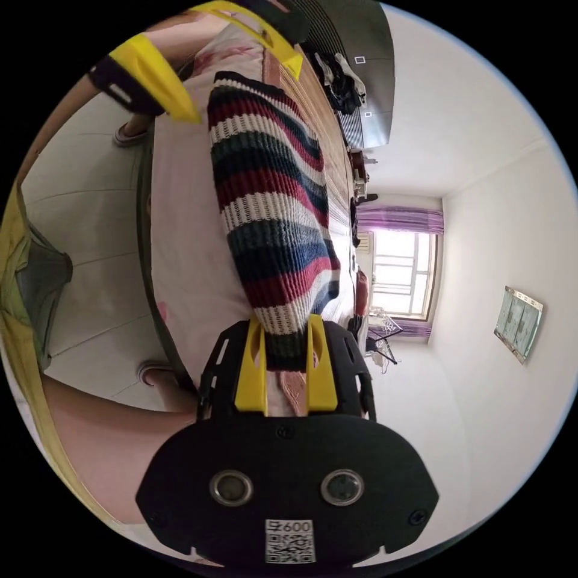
how far away is point 401,384 from the camera in this shot
Use m. No need to be exact.
Around 3.5 m.

how far away is point 396,238 from the camera in this shot
Use m. No need to be exact.
Around 4.7 m.

how far away is point 424,194 from the camera in this shot
Use m. No need to be exact.
Around 3.6 m.

how far away is point 374,270 from the camera in this shot
Use m. No need to be exact.
Around 5.3 m.

how far away is point 394,270 from the camera in this shot
Use m. No need to be exact.
Around 5.1 m.

how far away is point 405,185 from the camera in this shot
Use m. No need to be exact.
Around 3.4 m.

